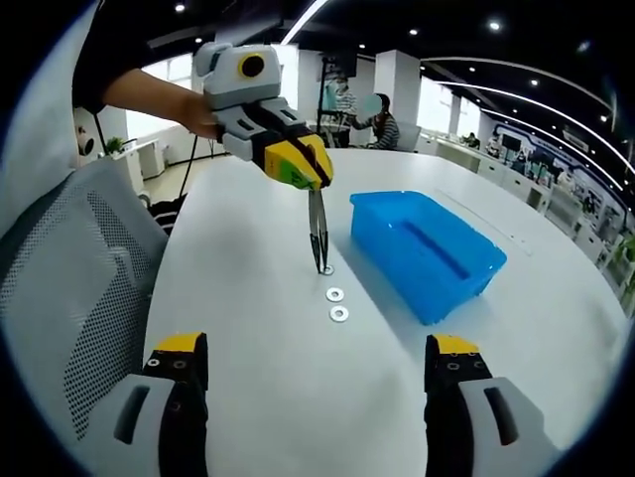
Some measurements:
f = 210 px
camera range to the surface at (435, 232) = 25.5 centimetres
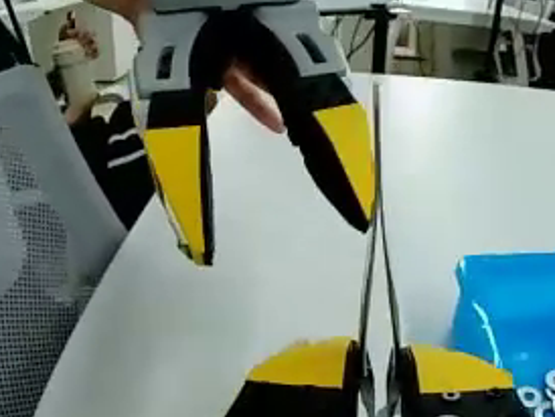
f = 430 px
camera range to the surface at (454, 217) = 35.1 centimetres
